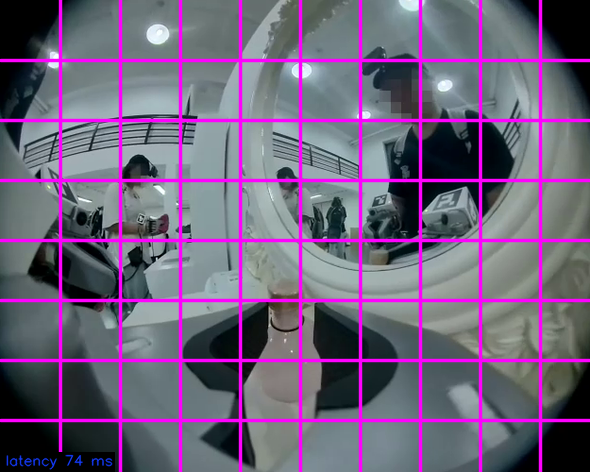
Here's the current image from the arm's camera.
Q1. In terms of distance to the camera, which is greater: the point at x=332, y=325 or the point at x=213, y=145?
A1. point at x=213, y=145

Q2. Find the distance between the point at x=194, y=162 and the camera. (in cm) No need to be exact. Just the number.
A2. 81

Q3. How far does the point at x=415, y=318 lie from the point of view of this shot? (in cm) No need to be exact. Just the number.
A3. 8

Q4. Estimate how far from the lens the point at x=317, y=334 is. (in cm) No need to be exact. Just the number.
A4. 9

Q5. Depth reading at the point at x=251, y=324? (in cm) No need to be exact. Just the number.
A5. 8

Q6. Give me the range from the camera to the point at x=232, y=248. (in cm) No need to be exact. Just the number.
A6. 92

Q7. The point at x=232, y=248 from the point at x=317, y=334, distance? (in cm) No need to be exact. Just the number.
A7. 94

